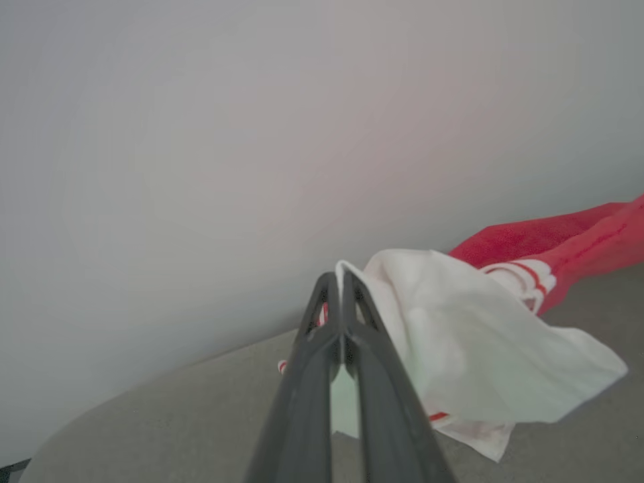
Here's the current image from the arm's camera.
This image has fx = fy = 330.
1. Work out how far point (x=391, y=42) is from the camera's viewpoint.
25.5 cm
2. Estimate the true distance between the plain white wall near (x=182, y=168) and point (x=391, y=42).
20.4 cm
3. What's the spatial distance between point (x=457, y=232) and point (x=418, y=166)?
13.7 cm
4. I want to know how far point (x=359, y=92) is from point (x=188, y=270).
25.8 cm
5. How far back from the lens is the plain white wall near (x=182, y=168)?
28.9 cm
6. Depth of point (x=359, y=92) from the viewer?
27.8 cm
